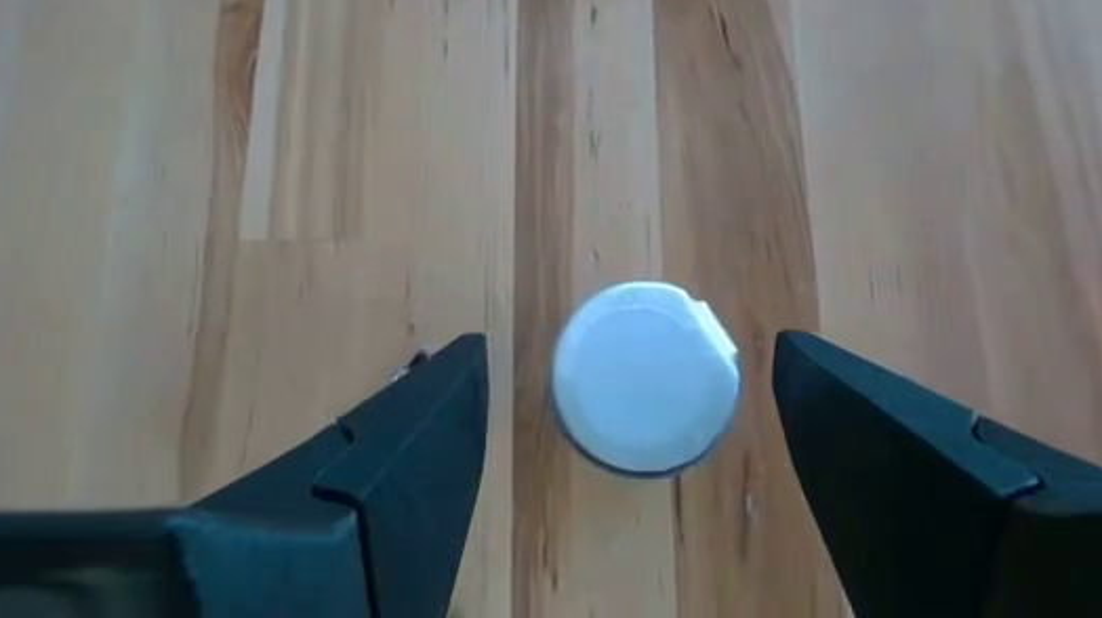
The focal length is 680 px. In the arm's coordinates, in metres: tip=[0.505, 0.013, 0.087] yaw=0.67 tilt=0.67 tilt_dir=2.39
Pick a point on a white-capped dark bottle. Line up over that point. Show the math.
White-capped dark bottle: at (648, 379)
Going straight down, the gripper lands at: (645, 354)
Offset right in the image ≈ 0.001 m
Offset up in the image ≈ -0.005 m
Image right, in the arm's axes = (cos(yaw), sin(yaw)) = (cos(0.67), sin(0.67)) = (0.784, 0.621)
Image up, in the arm's axes = (-sin(yaw), cos(yaw)) = (-0.621, 0.784)
Move = offset right × image right + offset up × image up = 0.001 × (0.784, 0.621) + (-0.005) × (-0.621, 0.784) = (0.004, -0.003) m
New position = tip + move = (0.505, 0.013) + (0.004, -0.003) = (0.509, 0.010) m
Length of the move = √(0.004² + (-0.003)²) = 0.005 m
Lined up before moving (within 0.02 m)? 0.005 < 0.02, so yes
